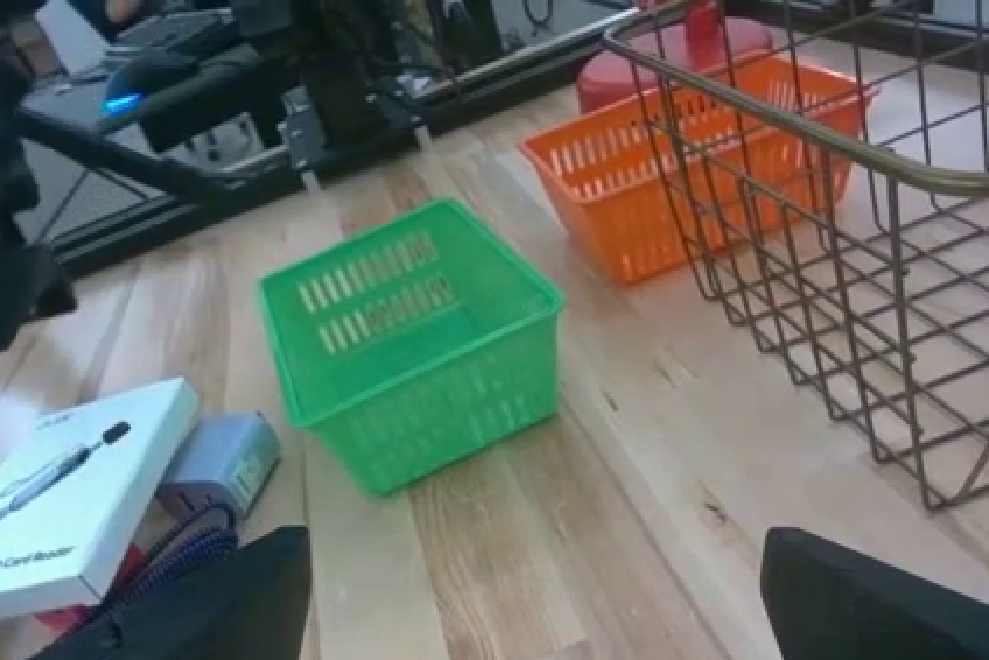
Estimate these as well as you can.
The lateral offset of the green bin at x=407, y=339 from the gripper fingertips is 4.4 cm left.
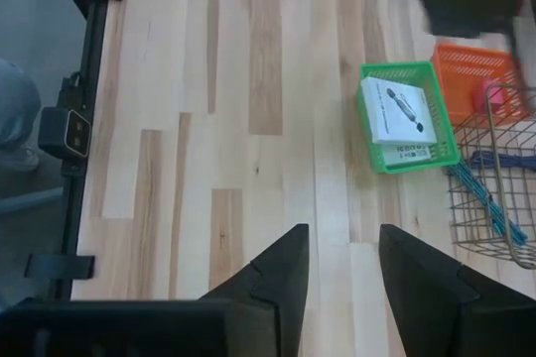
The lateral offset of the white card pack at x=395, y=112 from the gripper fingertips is 9.2 cm right.
